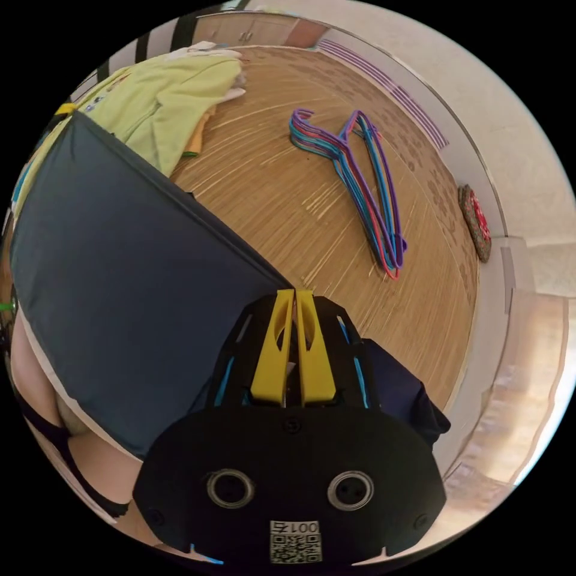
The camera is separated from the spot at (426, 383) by 0.440 metres.
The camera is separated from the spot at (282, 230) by 0.257 metres.
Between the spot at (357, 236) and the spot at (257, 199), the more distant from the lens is the spot at (357, 236).
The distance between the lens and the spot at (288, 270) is 0.259 metres.
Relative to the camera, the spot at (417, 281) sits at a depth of 0.406 metres.
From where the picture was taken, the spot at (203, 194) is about 0.209 metres away.
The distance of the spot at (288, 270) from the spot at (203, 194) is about 0.178 metres.
